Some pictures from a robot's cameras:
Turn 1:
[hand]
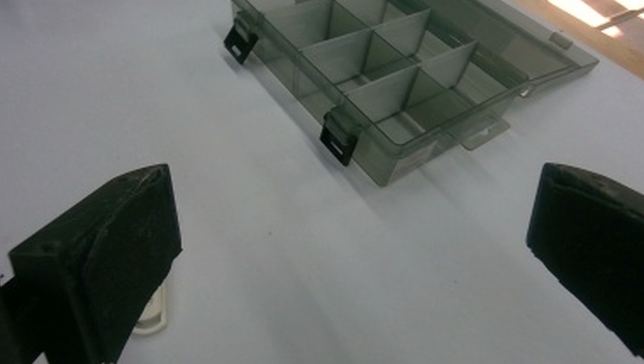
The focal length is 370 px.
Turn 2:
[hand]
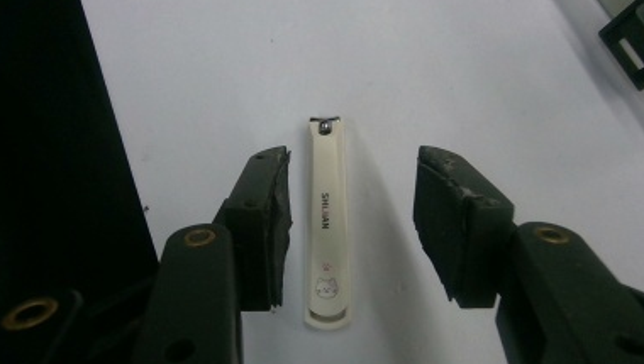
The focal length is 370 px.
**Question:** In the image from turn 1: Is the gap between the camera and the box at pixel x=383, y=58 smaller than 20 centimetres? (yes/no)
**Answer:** no

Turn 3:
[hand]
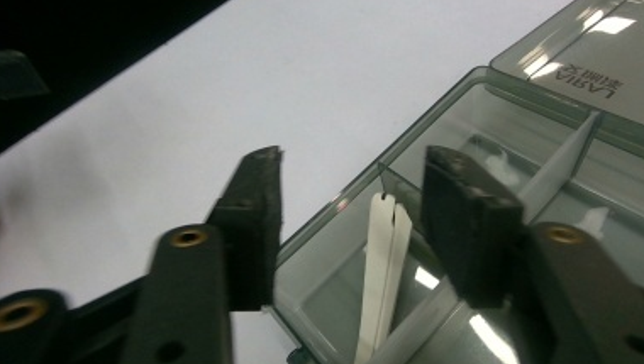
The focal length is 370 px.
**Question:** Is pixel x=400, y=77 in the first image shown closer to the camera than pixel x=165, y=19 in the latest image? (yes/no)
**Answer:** yes

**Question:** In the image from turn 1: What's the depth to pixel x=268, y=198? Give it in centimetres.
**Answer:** approx. 21.8 centimetres

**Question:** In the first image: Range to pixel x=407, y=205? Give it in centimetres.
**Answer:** approx. 22.6 centimetres

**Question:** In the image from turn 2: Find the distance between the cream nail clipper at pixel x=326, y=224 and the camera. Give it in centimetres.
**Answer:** approx. 12.0 centimetres

